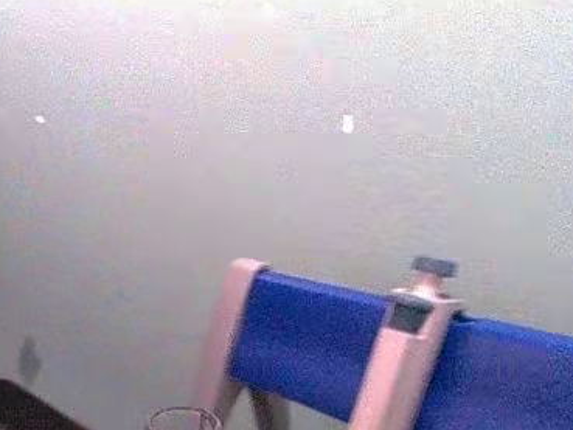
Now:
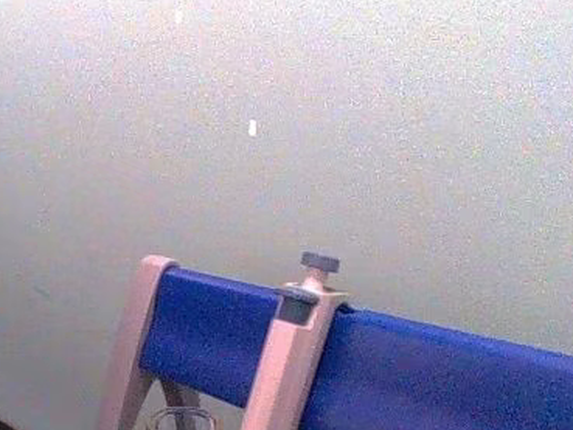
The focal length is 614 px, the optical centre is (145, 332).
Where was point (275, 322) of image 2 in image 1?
[383, 330]
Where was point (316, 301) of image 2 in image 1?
[430, 309]
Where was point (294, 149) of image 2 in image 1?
[394, 145]
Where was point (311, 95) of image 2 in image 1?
[414, 86]
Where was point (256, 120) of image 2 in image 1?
[352, 115]
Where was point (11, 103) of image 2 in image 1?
[92, 105]
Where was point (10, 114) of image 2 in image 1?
[91, 116]
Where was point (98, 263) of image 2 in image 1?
[180, 265]
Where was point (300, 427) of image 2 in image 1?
out of view
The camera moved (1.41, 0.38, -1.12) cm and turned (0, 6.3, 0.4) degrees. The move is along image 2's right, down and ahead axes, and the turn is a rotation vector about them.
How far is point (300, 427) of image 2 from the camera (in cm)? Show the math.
Match in image 1: out of view, so can't triangulate
Depth ~ 31.7 cm
